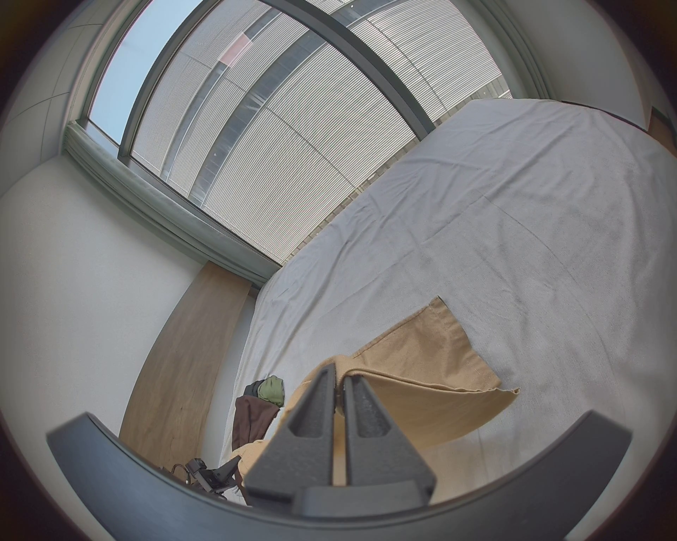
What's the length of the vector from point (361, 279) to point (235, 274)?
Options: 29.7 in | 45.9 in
45.9 in
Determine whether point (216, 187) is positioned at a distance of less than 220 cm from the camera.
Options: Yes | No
Yes
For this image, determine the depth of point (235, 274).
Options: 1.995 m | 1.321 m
1.321 m
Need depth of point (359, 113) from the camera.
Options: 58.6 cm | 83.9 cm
83.9 cm
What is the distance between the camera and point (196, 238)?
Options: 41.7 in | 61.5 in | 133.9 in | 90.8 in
41.7 in
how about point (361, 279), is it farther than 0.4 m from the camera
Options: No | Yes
Yes
